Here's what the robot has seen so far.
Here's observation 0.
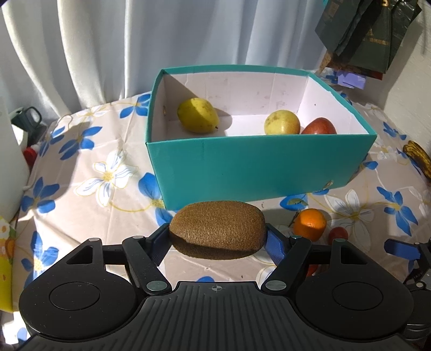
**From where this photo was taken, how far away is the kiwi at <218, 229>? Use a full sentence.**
Measured from the camera, the kiwi at <218, 229> is 12.3 cm away.

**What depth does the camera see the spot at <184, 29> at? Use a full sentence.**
The estimated depth of the spot at <184, 29> from the camera is 38.5 cm.

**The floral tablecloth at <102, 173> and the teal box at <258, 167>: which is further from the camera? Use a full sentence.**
Comparing how far the floral tablecloth at <102, 173> and the teal box at <258, 167> are from the camera, the farther is the floral tablecloth.

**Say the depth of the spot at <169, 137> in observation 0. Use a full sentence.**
Judging by eye, the spot at <169, 137> in observation 0 is 34.1 cm from the camera.

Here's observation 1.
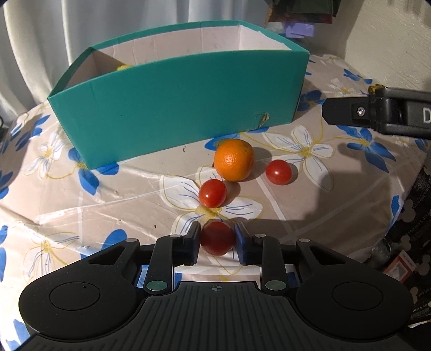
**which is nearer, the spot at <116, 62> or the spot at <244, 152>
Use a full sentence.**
Comparing the spot at <116, 62> and the spot at <244, 152>, the smaller distance from the camera belongs to the spot at <244, 152>.

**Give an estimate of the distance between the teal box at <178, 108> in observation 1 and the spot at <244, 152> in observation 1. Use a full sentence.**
The spot at <244, 152> in observation 1 lies at a distance from the teal box at <178, 108> in observation 1 of about 8.1 cm.

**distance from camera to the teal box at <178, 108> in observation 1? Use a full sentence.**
In camera coordinates, the teal box at <178, 108> in observation 1 has a depth of 19.5 cm.

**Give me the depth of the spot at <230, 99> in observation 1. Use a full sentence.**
The camera is separated from the spot at <230, 99> in observation 1 by 20.6 cm.

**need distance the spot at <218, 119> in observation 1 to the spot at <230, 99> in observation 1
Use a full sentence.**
Measured in 3D, the distance from the spot at <218, 119> in observation 1 to the spot at <230, 99> in observation 1 is 2.8 cm.

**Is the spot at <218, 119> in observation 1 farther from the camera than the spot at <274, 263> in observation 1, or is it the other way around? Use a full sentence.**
Of the spot at <218, 119> in observation 1 and the spot at <274, 263> in observation 1, the one farther from the camera is the spot at <218, 119> in observation 1.

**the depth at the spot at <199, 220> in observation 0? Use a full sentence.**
The distance between the lens and the spot at <199, 220> in observation 0 is 12.7 cm.

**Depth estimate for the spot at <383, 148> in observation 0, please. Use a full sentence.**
The camera is separated from the spot at <383, 148> in observation 0 by 36.2 cm.

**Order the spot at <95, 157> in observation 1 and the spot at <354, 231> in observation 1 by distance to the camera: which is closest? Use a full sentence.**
Of the spot at <354, 231> in observation 1 and the spot at <95, 157> in observation 1, the one nearer the lens is the spot at <354, 231> in observation 1.

